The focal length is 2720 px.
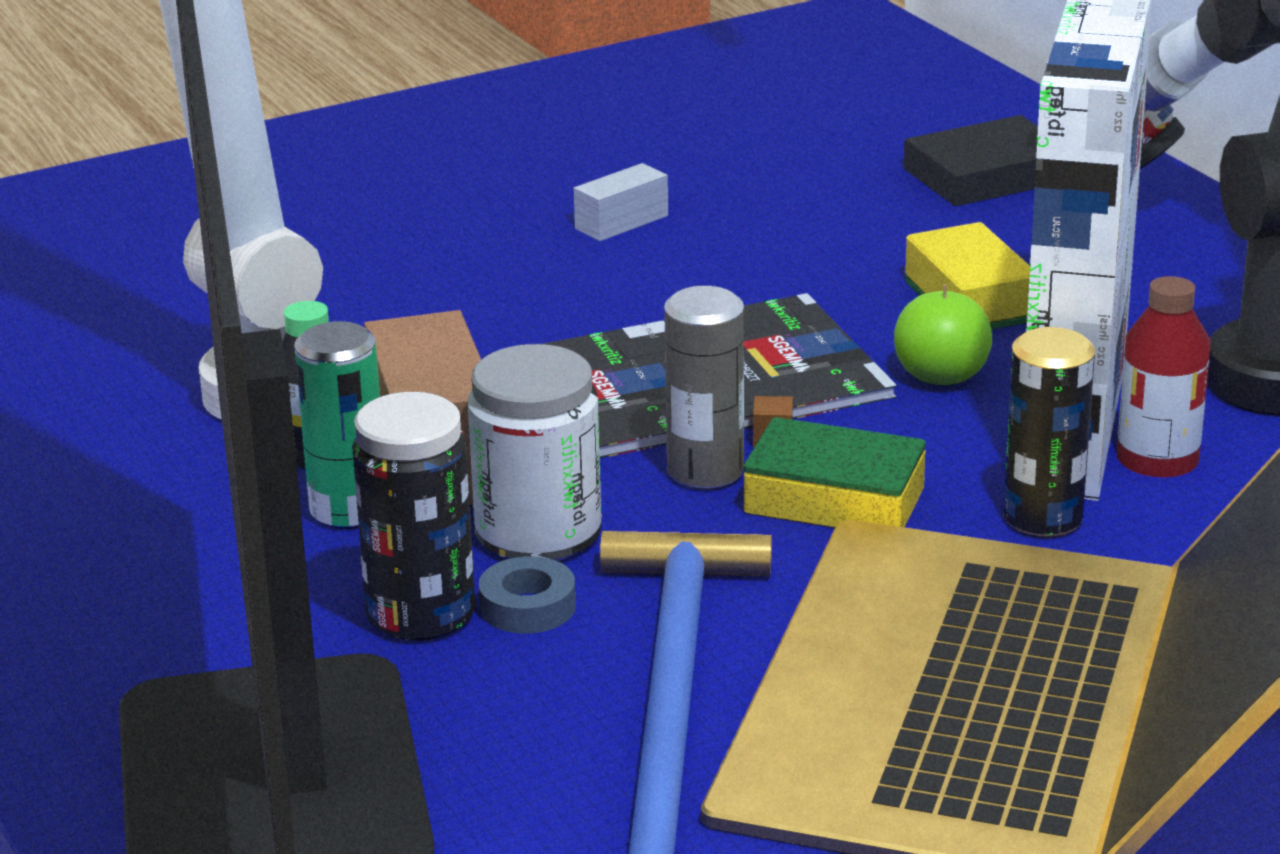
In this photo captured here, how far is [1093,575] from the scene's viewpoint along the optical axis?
174.0 cm

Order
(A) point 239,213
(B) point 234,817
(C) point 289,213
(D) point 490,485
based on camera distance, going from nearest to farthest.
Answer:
(B) point 234,817 < (D) point 490,485 < (A) point 239,213 < (C) point 289,213

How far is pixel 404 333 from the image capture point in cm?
189.9

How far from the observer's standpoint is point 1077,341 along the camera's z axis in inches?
69.22

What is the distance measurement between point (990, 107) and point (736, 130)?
23.3 centimetres

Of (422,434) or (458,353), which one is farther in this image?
(458,353)

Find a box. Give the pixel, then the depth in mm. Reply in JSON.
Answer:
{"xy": [976, 160], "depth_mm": 2269}

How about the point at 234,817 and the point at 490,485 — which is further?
the point at 490,485

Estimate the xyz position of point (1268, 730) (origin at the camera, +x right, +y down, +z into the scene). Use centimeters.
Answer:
(37.2, 18.0, 161.1)

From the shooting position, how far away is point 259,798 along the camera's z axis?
1555mm

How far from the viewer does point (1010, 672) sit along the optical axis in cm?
164.5

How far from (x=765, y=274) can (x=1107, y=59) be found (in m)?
0.473

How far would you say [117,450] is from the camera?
1929 millimetres

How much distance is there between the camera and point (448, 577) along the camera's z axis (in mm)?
1690

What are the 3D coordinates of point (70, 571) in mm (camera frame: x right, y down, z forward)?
(-375, 95, 1790)

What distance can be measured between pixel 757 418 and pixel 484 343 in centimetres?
26.2

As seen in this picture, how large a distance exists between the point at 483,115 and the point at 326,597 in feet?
2.611

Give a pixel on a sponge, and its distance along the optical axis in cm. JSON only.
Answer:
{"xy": [833, 474], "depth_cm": 180.5}

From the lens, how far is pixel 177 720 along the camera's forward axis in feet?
5.327
